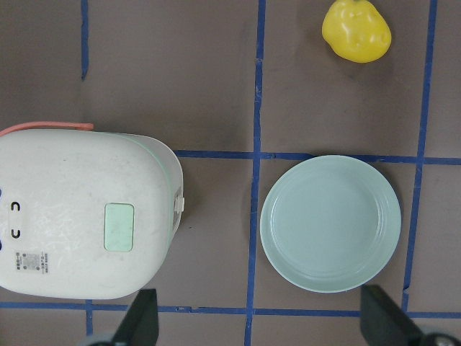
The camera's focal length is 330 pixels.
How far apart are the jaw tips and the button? 7.2 inches
